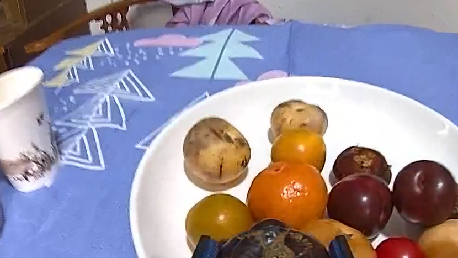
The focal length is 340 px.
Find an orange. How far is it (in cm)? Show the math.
Position in the image: (290, 193)
Opposite edges: (250, 186), (326, 201)
Apparent size = √((326 - 250)² + (201 - 186)²) = 77 px
Real size ≈ 4.3 cm
Depth = focal length × real size / apparent size = 340 × 4.3 / 77 = 19.0 cm
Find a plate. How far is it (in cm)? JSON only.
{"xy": [369, 115], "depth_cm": 28.8}
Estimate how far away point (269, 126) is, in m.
0.28
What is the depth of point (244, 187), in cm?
23.7
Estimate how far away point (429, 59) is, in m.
0.43
